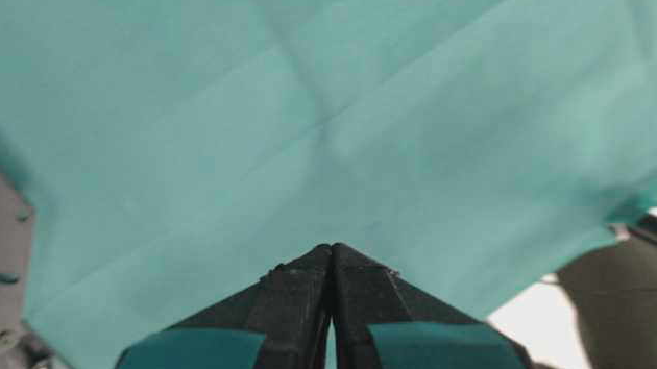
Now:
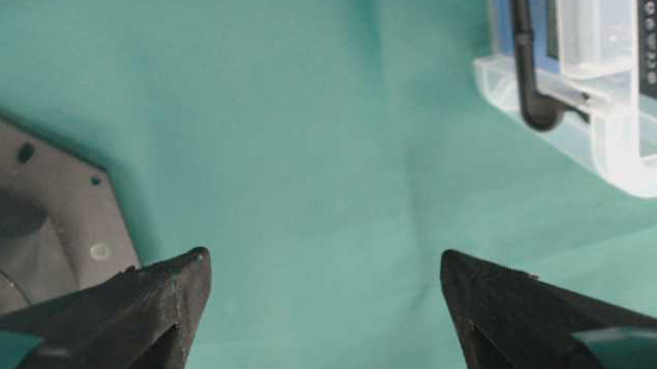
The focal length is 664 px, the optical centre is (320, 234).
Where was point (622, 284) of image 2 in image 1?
[518, 59]
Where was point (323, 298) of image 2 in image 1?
[226, 166]
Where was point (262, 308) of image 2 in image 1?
[166, 197]
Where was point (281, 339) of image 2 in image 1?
[198, 224]
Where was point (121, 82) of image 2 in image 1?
out of view
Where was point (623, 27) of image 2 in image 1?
out of view
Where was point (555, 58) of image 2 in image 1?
out of view
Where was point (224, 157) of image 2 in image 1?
[60, 41]
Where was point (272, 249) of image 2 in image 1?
[152, 129]
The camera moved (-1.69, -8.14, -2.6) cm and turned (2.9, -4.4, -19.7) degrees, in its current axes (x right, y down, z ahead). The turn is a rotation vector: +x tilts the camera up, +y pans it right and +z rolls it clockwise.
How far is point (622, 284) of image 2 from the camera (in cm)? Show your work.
Match in image 1: (518, 59)
Lens distortion: small
Corrected for the turn = (518, 59) rotated by (-2.9, 4.4, 19.7) degrees = (615, 176)
Parallax in y = 176 − 284 = -108 px
Pixels from centre = 176 − 234 = -58 px
Depth = (focal length × move down − pixels from centre × move ahead) ÷ parallax = (664 × (-8.14) − (-58) × (-2.6)) ÷ (-108) = (-5404.96 − 150.8) ÷ (-108) = -5555.76 ÷ (-108) = 51.4 cm
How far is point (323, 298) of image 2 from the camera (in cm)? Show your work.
Match in image 1: (226, 166)
Lens distortion: small
Corrected for the turn = (226, 166) rotated by (-2.9, 4.4, 19.7) degrees = (299, 181)
Parallax in y = 181 − 298 = -117 px
Pixels from centre = 181 − 234 = -53 px
Depth = (focal length × move down − pixels from centre × move ahead) ÷ parallax = (664 × (-8.14) − (-53) × (-2.6)) ÷ (-117) = (-5404.96 − 137.8) ÷ (-117) = -5542.76 ÷ (-117) = 47.4 cm
